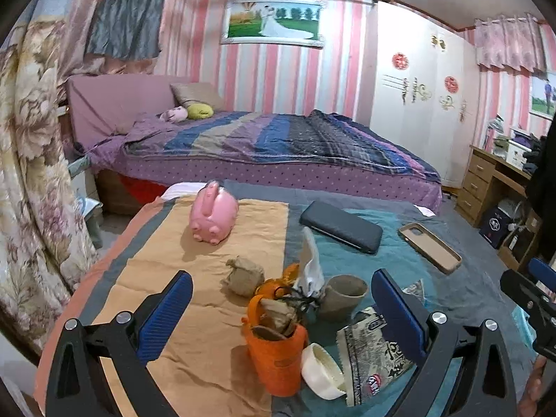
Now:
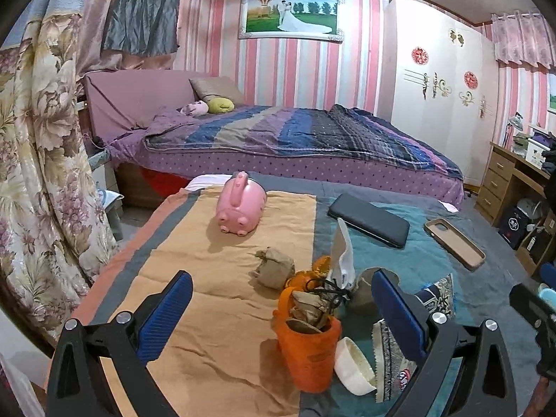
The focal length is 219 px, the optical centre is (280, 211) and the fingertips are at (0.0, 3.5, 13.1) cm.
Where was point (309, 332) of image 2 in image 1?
[275, 339]
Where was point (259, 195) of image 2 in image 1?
[230, 204]
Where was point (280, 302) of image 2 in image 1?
[249, 309]
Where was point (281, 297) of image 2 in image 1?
[250, 304]
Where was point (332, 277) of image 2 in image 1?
[299, 285]
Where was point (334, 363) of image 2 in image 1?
[301, 368]
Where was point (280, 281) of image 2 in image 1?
[249, 289]
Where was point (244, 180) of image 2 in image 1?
[215, 189]
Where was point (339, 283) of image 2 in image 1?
[305, 291]
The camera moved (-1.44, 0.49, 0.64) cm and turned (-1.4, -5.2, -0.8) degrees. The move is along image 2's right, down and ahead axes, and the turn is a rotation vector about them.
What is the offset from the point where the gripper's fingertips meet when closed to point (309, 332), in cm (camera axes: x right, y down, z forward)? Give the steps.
Same point in image 1: (275, 339)
Lens distortion: too large to triangulate
Estimated depth ≈ 14.4 cm
Right of the camera ≈ 2.1 cm
Down from the camera ≈ 9.0 cm
From the fingertips = (right, down, depth) - fingertips = (2.1, 9.0, 14.4) - (0.0, 3.5, 13.1) = (2.1, 5.5, 1.3) cm
Would the fingertips close on that exact spot? no
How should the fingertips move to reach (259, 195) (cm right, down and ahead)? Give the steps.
Same point in image 1: (230, 204)
Lens distortion: small
Corrected for the turn = (230, 204) rotated by (1.4, 5.2, 0.8) degrees = (251, 198)
Shift in x = 251 - 259 = -8 px, too small to triangulate
Estimated depth ≈ 34.0 cm
Right of the camera = (x - centre x) * depth / focal length = (259 - 280) * 34.0 / 219 = -3.3 cm
Down from the camera = (y - centre y) * depth / focal length = (195 - 211) * 34.0 / 219 = -2.5 cm
From the fingertips = (right, down, depth) - fingertips = (-3.3, -2.5, 34.0) - (0.0, 3.5, 13.1) = (-3.3, -6.0, 20.9) cm
Would the fingertips close on that exact spot? no
